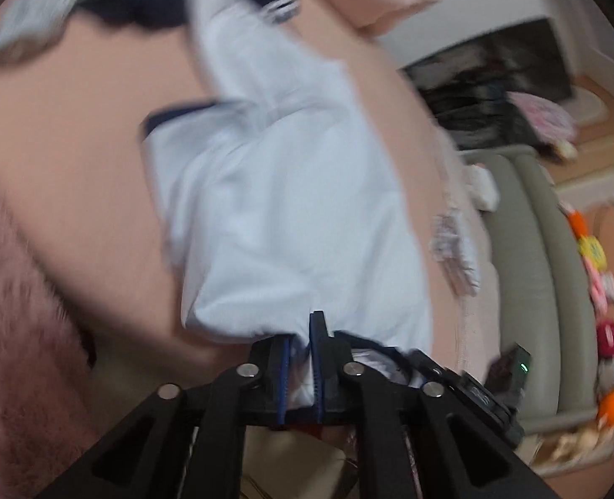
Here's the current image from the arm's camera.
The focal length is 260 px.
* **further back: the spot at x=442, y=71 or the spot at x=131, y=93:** spot at x=442, y=71
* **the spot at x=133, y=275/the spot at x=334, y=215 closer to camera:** spot at x=133, y=275
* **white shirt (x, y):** x=286, y=208
